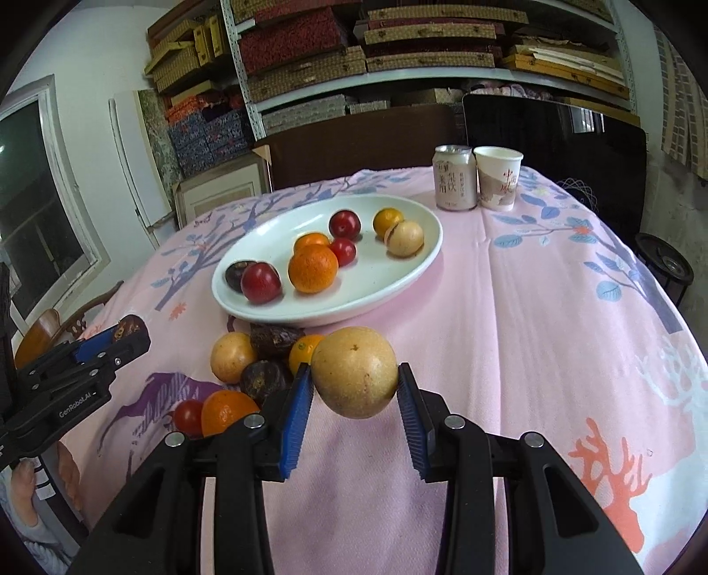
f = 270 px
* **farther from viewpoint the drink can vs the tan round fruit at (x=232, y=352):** the drink can
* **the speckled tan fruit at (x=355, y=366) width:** 36 millimeters
